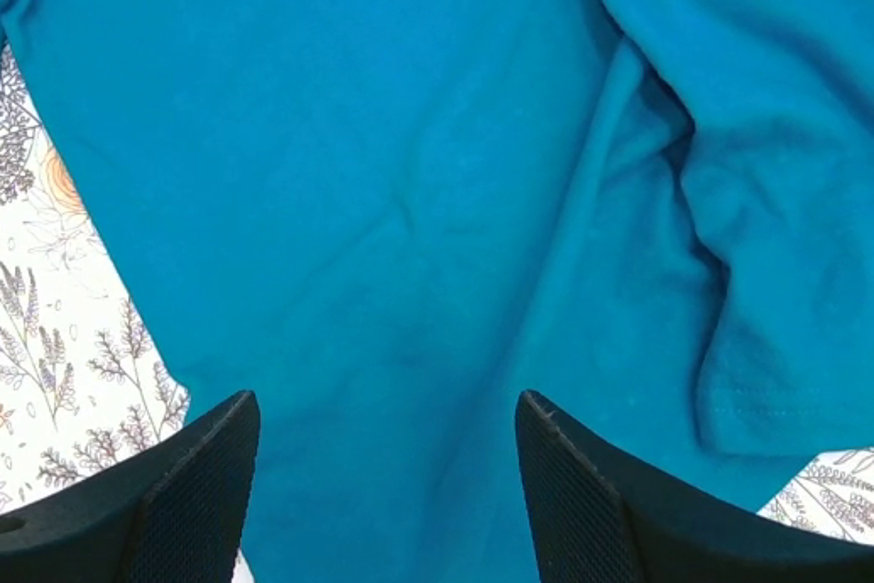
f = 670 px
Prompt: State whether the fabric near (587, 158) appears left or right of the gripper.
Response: Confirmed: right.

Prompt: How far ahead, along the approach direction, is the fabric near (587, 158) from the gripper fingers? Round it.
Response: About 10 centimeters, forward only.

